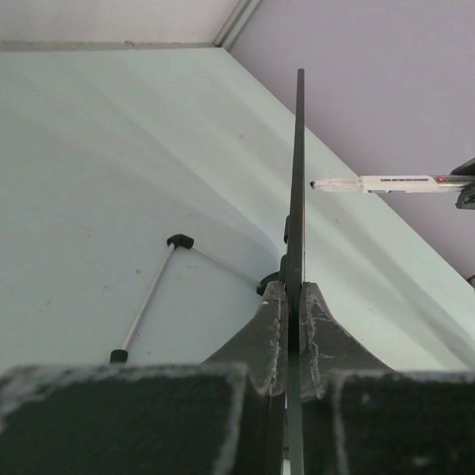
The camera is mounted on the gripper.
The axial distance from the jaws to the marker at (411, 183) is 11.2 cm.
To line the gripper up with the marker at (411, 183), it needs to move 6.9 cm to the right.
